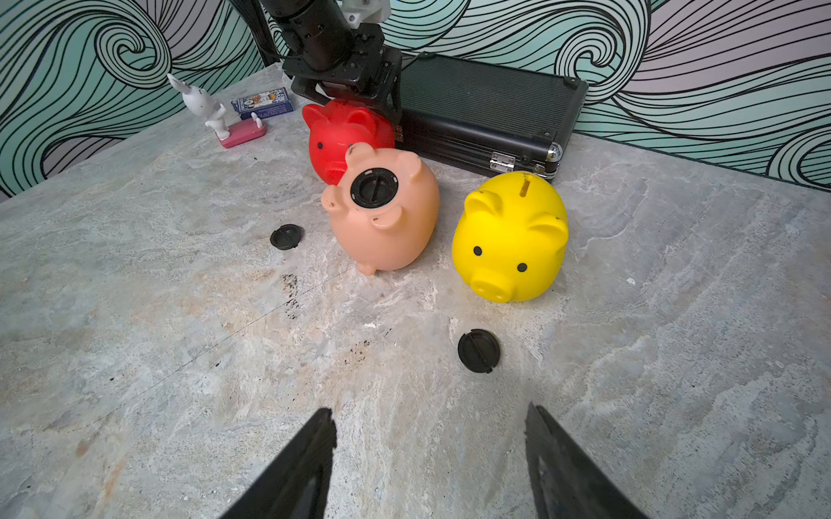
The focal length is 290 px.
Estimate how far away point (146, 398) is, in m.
0.25
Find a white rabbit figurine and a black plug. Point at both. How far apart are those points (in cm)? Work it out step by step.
White rabbit figurine: at (202, 104), depth ≈ 42.9 cm
Black plug: at (373, 187), depth ≈ 26.8 cm
Offset across the image ≈ 31.7 cm
Depth offset = 42.9 − 26.8 = 16.1 cm
Total distance = √(offset across the image² + depth offset²) = √(31.7² + 16.1²) = 35.6 cm
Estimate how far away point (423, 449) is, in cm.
22.3
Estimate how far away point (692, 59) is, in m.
0.39
